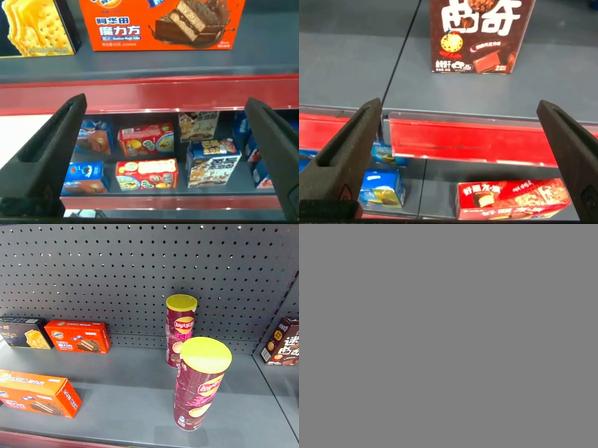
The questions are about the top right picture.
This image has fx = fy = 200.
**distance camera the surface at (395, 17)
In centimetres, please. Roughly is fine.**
~31 centimetres

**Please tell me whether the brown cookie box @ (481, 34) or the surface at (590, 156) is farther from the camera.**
The brown cookie box @ (481, 34)

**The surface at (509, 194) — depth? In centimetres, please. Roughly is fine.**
~44 centimetres

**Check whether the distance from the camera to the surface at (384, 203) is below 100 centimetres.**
Yes

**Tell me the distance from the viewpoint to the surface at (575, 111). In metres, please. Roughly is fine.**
~0.20 metres

